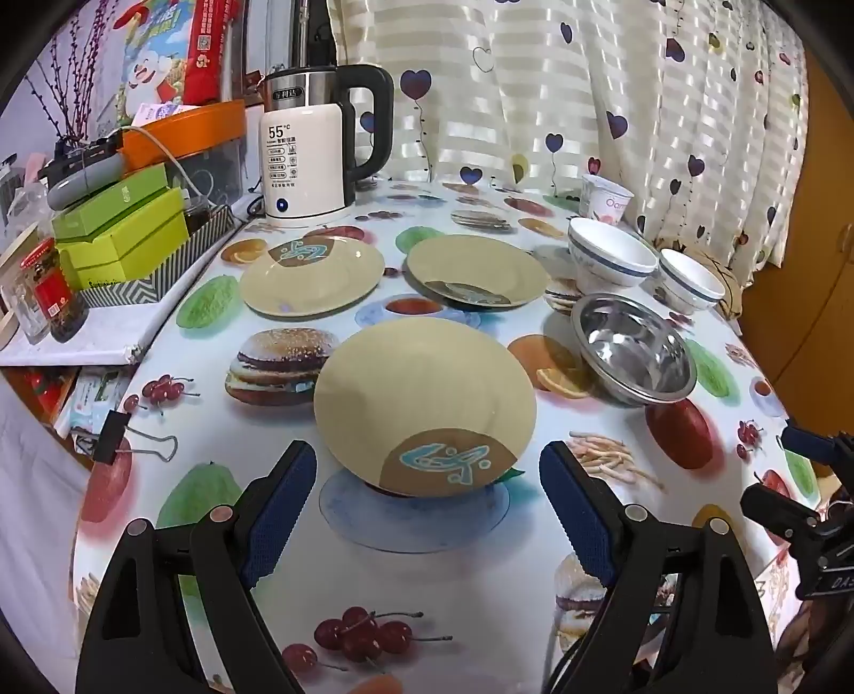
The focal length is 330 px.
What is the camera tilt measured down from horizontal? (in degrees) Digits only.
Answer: 44
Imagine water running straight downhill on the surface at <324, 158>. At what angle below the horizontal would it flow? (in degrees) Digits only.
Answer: 88
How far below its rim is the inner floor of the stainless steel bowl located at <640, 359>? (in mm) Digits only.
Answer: 34
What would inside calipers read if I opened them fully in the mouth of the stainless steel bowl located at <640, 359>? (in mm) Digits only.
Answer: 114
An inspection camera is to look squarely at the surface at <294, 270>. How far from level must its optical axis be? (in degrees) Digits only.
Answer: 84
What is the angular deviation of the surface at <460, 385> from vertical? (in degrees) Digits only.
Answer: 88
